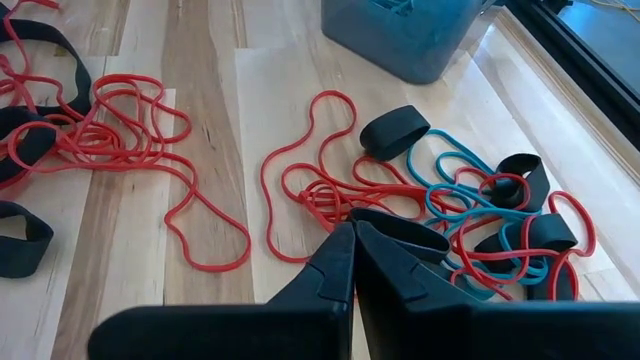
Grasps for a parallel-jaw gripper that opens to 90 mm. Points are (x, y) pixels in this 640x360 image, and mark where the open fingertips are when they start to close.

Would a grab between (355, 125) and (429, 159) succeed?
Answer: Yes

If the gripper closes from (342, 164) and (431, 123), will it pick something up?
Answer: Yes

